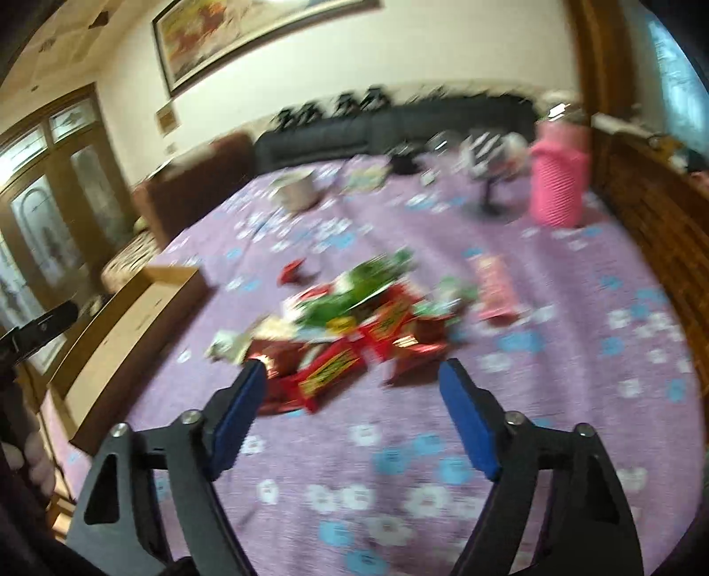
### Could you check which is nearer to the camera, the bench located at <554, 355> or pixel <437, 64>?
The bench located at <554, 355> is closer.

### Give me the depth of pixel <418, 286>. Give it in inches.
It's 10.4 in away.

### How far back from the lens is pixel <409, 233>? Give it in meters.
0.342 m or so.

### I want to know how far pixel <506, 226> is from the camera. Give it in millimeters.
That's 313 mm.

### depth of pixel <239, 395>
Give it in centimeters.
7.9 cm or so.

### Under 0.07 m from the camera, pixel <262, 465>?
No

